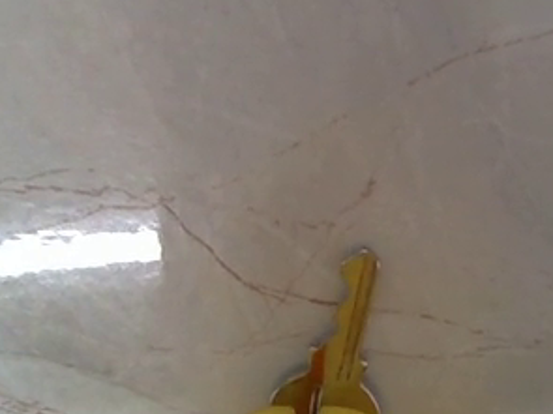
**Give me the depth of the small thin metal key at column 351, row 317. I need it in cm. Return JSON.**
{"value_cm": 8.9}

**Find the real distance, not the image one, between the small thin metal key at column 351, row 317 and the spot at pixel column 177, row 276. I need it in cm. Return JSON.**
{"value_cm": 2.1}

**Quick one: depth of the spot at pixel column 437, row 167? I need it in cm. Return JSON.**
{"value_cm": 8.0}

**distance camera the spot at pixel column 550, row 356
I need it in cm. Return JSON.**
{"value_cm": 8.8}

**Need depth of the spot at pixel column 79, row 225 from the camera. I need it in cm. Return JSON.**
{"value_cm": 8.8}

**How far off is the spot at pixel column 177, row 276 from whoever took this picture? I need it in cm. Return JSON.**
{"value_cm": 8.9}

**How much is the distance from the spot at pixel column 437, row 167 to the spot at pixel column 79, row 225? I need it in cm. Return JSON.**
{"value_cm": 4.2}

**Could you estimate how far the spot at pixel column 332, row 15 is from the camera? I need it in cm. Return JSON.**
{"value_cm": 7.4}

